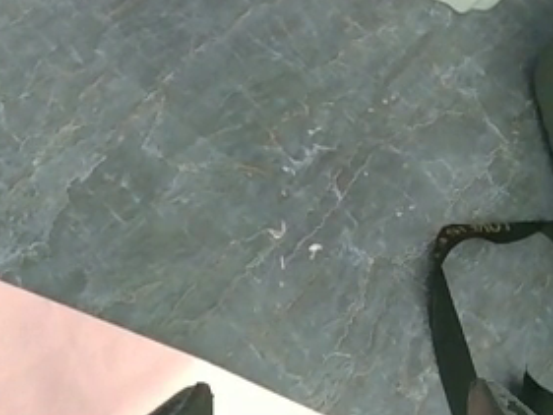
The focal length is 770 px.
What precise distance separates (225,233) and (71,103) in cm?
10.9

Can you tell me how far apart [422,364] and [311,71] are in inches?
7.76

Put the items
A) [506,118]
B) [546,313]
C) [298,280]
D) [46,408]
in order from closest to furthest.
1. [46,408]
2. [298,280]
3. [546,313]
4. [506,118]

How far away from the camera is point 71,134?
0.437m

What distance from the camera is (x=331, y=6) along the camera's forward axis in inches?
20.63

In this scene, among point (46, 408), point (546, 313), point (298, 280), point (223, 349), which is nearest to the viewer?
point (46, 408)

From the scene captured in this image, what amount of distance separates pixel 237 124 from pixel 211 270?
0.303 feet

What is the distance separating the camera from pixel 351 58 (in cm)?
51.6

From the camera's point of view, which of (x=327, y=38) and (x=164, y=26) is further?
(x=327, y=38)

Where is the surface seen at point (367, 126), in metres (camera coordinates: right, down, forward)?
(0.059, -0.051, 0.503)

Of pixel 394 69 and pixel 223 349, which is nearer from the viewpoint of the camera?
pixel 223 349

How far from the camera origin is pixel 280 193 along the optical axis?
1.528 ft

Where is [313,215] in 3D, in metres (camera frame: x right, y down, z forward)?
(0.023, 0.005, 0.469)

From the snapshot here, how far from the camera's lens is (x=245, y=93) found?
0.481 metres

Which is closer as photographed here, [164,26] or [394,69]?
[164,26]

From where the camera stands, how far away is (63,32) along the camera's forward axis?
457mm

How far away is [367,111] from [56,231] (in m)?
0.210

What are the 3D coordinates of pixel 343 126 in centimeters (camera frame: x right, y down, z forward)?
(4.3, -5.0, 49.7)

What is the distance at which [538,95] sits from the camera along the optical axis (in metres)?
0.546

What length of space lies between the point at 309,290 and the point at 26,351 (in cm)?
15.8

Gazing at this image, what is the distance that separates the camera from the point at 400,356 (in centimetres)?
45.5

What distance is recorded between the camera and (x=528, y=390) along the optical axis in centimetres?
47.0

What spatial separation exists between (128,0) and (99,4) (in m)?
0.018
